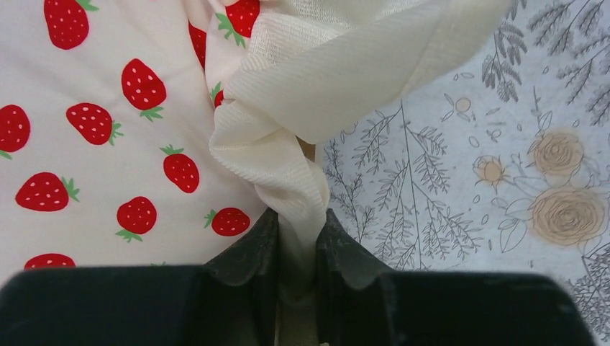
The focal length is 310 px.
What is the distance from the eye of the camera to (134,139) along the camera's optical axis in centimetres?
14.2

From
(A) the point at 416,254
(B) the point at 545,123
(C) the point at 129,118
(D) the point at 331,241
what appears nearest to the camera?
(D) the point at 331,241

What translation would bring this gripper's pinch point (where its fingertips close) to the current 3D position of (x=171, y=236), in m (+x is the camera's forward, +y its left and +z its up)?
(0.003, 0.064, -0.011)

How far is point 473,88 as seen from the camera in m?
0.20

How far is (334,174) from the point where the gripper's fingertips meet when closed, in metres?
0.10

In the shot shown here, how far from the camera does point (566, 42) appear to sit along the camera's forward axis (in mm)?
181

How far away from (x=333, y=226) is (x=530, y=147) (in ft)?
0.54

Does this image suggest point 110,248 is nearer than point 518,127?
Yes

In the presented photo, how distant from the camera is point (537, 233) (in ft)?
0.68

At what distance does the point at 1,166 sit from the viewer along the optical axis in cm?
14.4

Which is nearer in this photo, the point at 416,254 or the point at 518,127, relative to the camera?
the point at 518,127

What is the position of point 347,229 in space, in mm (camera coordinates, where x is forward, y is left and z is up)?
(244, -33, -42)

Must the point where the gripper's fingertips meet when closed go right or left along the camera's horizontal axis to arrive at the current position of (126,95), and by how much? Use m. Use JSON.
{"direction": "left", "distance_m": 0.079}

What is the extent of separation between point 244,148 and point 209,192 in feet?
0.18

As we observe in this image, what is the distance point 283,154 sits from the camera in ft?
0.34

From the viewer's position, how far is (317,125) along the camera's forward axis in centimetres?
9.8

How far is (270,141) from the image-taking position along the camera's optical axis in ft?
0.34

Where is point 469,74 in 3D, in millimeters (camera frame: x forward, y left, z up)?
(199, -106, 66)

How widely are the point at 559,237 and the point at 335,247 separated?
0.636 ft

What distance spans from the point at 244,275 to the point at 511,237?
21.0 cm

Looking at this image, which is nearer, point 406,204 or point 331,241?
point 331,241

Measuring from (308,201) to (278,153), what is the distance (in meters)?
0.02

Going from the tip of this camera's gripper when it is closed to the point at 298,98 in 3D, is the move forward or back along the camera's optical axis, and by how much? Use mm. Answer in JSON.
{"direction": "back", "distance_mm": 58}

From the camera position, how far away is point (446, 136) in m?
0.21

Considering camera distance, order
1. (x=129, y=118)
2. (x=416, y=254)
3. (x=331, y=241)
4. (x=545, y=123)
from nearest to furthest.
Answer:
1. (x=331, y=241)
2. (x=129, y=118)
3. (x=545, y=123)
4. (x=416, y=254)

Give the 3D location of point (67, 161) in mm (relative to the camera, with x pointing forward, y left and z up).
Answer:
(145, 113, 7)

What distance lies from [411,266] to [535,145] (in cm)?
11.8
